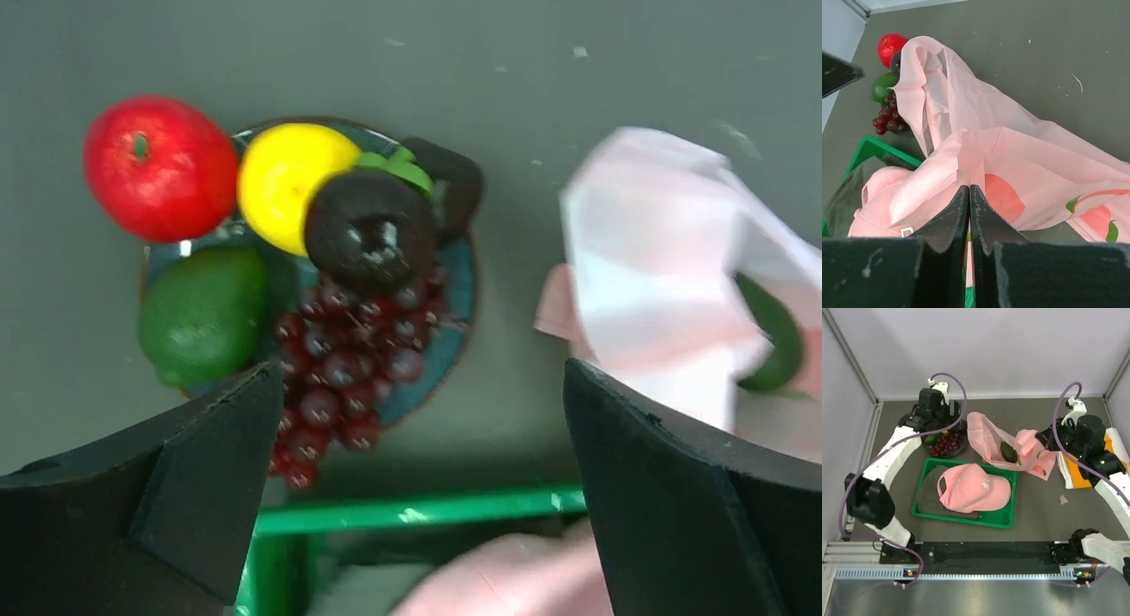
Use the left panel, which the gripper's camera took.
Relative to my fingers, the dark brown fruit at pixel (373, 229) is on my left.
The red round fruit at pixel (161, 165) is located 18.8 cm from the end effector's fingertips.
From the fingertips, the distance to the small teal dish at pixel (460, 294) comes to 18.2 cm.
